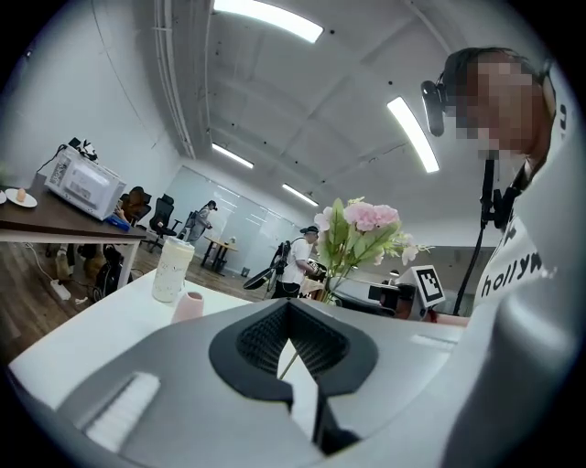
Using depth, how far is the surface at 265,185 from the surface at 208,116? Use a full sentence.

In the real scene, the surface at 265,185 and the surface at 208,116 are separated by 9.3 ft, point to point.

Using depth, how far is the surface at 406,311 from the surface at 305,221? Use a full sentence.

In the real scene, the surface at 406,311 and the surface at 305,221 are separated by 17.5 ft, point to point.

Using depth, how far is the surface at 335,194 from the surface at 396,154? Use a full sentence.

In the real scene, the surface at 335,194 and the surface at 396,154 are separated by 8.2 ft, point to point.

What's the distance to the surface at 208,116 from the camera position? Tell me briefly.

The depth of the surface at 208,116 is 7.3 ft.

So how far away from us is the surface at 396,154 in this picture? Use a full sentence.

Along the camera's viewing axis, the surface at 396,154 is 7.6 ft out.

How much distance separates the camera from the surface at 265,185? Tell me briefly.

The surface at 265,185 sits 15.8 ft from the camera.

